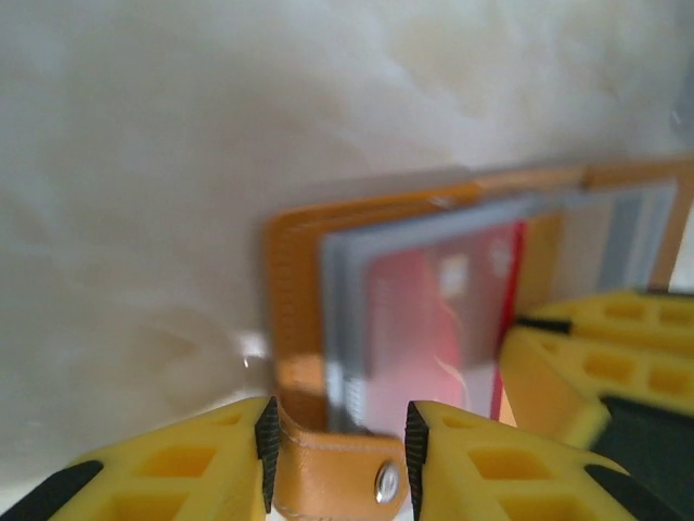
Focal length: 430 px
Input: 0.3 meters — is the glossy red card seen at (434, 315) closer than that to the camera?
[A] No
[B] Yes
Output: B
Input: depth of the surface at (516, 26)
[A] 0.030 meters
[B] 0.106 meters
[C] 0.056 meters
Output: B
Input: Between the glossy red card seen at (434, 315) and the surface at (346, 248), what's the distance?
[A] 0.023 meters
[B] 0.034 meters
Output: B
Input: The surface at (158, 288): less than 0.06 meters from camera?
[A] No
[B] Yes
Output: A
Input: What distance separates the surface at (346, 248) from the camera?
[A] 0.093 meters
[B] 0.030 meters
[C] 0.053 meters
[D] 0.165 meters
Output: A
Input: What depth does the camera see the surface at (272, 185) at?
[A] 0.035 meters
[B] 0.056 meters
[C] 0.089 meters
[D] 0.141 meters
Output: C
